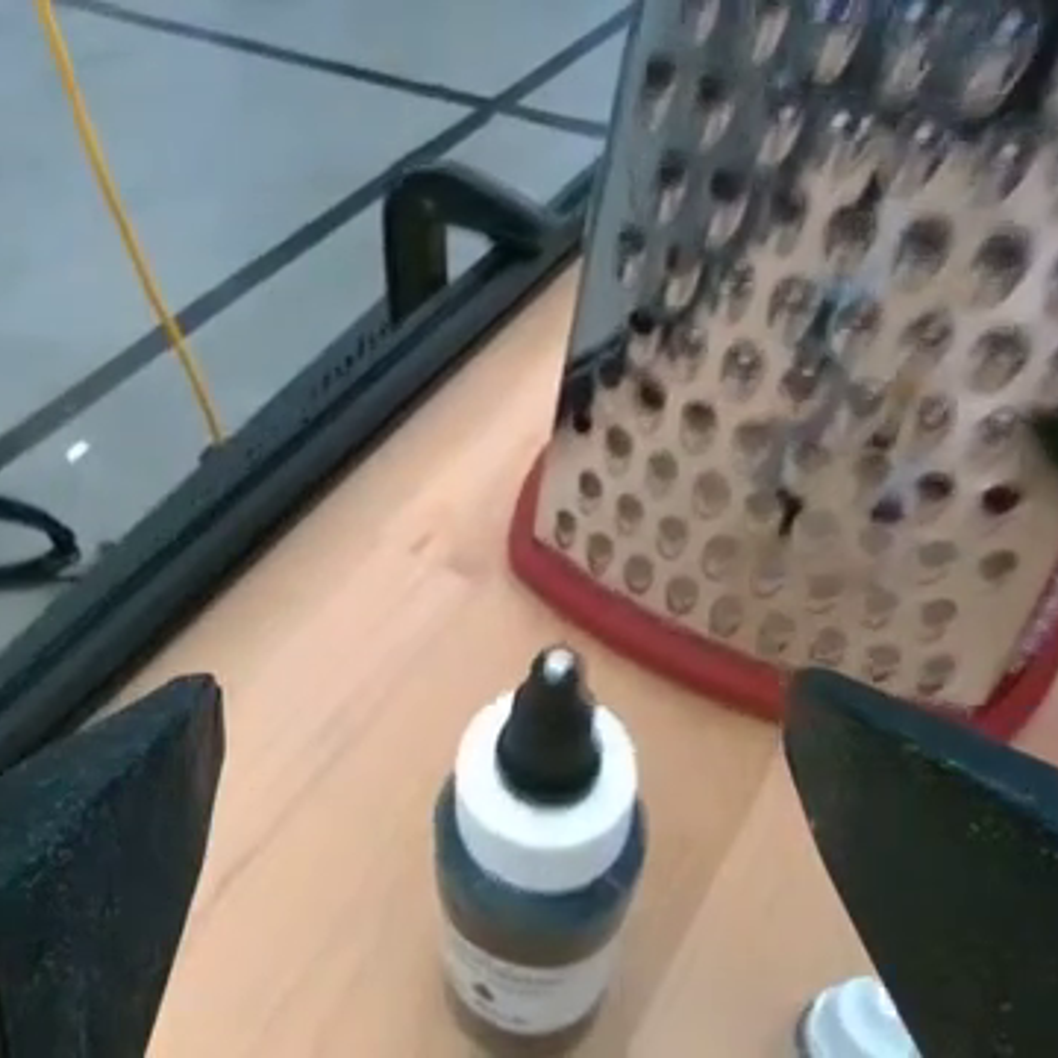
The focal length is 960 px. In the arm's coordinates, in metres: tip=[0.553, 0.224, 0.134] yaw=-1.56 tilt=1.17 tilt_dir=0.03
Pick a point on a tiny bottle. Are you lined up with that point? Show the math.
Tiny bottle: pixel (536, 806)
Spot straight below the gripper: (489, 902)
Gap right in the picture: about 0.007 m
Gap up in the picture: about 0.007 m
Picture right, in the arm's axes = (cos(yaw), sin(yaw)) = (cos(-1.56), sin(-1.56)) = (0.011, -1.000)
Picture up, in the arm's axes = (-sin(yaw), cos(yaw)) = (1.000, 0.011)
Move = gap right * picture right + gap up * picture up = 0.007 * (0.011, -1.000) + 0.007 * (1.000, 0.011) = (0.007, -0.007) m
Goal = tip + move = (0.553, 0.224) + (0.007, -0.007) = (0.560, 0.217) m
Length of the move = sqrt(0.007^2 + (-0.007)^2) = 0.010 m
Lined up (within 0.02 m)? 0.010 < 0.02, so yes
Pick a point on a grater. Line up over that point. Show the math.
Grater: pixel (936, 192)
Spot straight below the gripper: (489, 902)
Gap right in the picture: about 0.081 m
Gap up in the picture: about 0.094 m
Picture right, in the arm's axes = (cos(yaw), sin(yaw)) = (cos(-1.56), sin(-1.56)) = (0.011, -1.000)
Picture up, in the arm's axes = (-sin(yaw), cos(yaw)) = (1.000, 0.011)
Move = gap right * picture right + gap up * picture up = 0.081 * (0.011, -1.000) + 0.094 * (1.000, 0.011) = (0.095, -0.080) m
Goal = tip + move = (0.553, 0.224) + (0.095, -0.080) = (0.648, 0.144) m
Length of the move = sqrt(0.095^2 + (-0.080)^2) = 0.124 m
Lined up before moving (within 0.02 m)? 0.124 >= 0.02, so no
